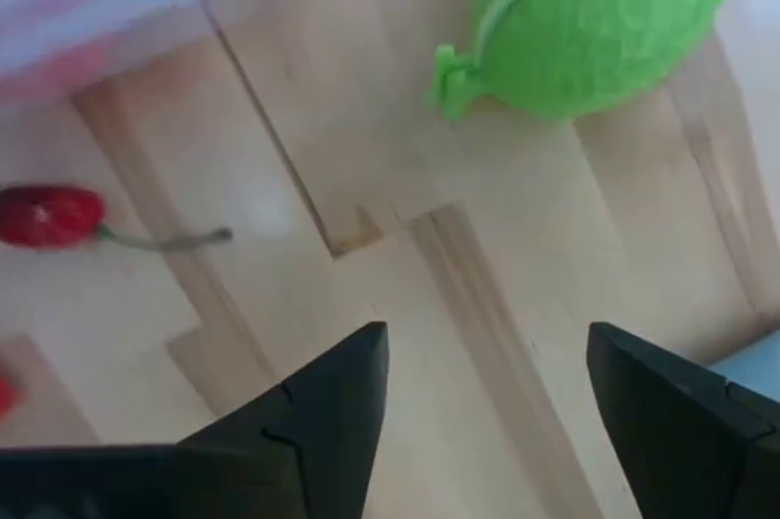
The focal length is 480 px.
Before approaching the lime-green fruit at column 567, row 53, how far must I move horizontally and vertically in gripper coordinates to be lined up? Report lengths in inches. right 0.6 inches, up 2.5 inches
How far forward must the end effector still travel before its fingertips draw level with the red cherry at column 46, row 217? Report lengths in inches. 0.8 inches
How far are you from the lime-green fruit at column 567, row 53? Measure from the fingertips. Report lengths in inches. 2.8 inches
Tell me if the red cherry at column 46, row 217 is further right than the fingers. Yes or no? no
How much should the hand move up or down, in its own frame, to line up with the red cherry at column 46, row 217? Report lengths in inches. up 1.0 inches
